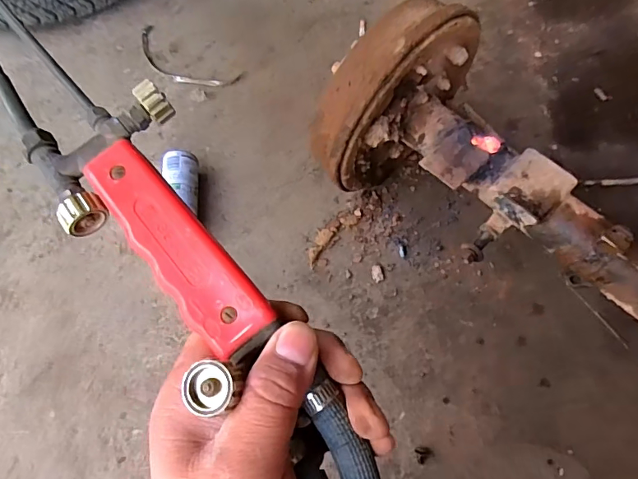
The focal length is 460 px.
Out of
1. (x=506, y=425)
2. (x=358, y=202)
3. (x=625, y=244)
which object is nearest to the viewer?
(x=625, y=244)

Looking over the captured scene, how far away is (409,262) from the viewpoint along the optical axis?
2.595ft

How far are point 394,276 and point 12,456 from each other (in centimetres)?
61.6

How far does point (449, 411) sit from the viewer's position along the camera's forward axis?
688 millimetres

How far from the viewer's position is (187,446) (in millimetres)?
180

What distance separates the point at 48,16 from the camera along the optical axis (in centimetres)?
88.4

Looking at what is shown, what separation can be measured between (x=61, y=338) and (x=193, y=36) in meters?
0.674

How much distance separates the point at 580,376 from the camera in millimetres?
727

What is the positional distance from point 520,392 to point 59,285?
28.83 inches

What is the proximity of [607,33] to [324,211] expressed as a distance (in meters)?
0.771

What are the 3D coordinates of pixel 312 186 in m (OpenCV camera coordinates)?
(-0.014, -0.096, 0.843)

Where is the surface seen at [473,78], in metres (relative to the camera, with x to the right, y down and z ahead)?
(0.319, -0.335, 0.993)

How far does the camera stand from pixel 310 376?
19.1cm

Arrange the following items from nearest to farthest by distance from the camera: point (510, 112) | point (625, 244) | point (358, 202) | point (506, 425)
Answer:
1. point (625, 244)
2. point (506, 425)
3. point (358, 202)
4. point (510, 112)

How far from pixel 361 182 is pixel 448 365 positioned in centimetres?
31.7

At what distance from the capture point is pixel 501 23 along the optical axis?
3.440 ft

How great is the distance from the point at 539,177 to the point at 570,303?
25.9cm

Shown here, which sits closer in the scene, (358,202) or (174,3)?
(358,202)

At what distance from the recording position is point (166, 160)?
77.1cm

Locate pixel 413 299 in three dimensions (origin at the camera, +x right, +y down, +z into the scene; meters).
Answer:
(0.151, 0.098, 0.761)

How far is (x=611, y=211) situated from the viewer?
0.851m

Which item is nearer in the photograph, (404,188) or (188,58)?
(404,188)

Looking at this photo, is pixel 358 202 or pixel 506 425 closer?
pixel 506 425
